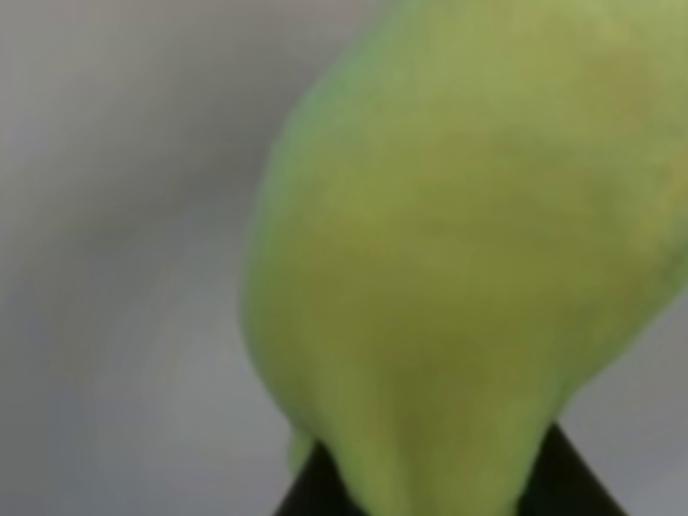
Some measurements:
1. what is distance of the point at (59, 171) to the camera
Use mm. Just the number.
346
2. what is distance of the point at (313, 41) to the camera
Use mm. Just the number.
337
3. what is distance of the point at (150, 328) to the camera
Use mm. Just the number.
330
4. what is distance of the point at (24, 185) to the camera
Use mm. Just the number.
348
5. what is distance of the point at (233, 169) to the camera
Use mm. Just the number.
334
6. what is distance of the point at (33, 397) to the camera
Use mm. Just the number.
334
